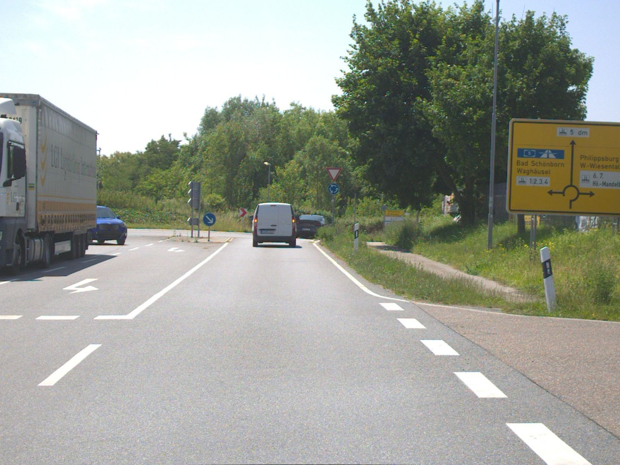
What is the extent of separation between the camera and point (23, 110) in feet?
96.8

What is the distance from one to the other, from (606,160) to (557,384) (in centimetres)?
2365

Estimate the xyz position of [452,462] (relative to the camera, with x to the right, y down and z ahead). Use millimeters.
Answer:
(853, 1366, 7940)

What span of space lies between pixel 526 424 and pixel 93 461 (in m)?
3.06

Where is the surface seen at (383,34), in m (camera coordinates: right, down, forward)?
(3.24, -8.66, 58.54)

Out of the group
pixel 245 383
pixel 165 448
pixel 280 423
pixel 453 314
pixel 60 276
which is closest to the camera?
pixel 165 448

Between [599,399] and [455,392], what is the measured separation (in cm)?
115

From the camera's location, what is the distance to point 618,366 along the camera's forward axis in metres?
12.5

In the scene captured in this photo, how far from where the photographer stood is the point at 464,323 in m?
17.1

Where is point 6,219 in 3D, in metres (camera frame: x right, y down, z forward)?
(-6.38, -0.27, 27.80)

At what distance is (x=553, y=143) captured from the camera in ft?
112

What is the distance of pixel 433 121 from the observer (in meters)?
54.4

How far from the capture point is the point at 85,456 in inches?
316

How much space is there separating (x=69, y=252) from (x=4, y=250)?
6748 millimetres

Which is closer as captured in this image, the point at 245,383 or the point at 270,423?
the point at 270,423

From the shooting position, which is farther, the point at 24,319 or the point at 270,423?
the point at 24,319

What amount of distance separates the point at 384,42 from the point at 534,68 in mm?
14470

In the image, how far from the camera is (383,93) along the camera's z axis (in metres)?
57.0

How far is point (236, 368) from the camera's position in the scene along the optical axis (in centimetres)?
1226

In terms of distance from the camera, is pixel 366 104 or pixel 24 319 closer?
pixel 24 319

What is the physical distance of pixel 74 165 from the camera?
34054 mm

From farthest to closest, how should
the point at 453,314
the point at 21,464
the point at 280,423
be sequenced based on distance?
1. the point at 453,314
2. the point at 280,423
3. the point at 21,464

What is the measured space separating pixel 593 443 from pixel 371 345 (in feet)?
19.4
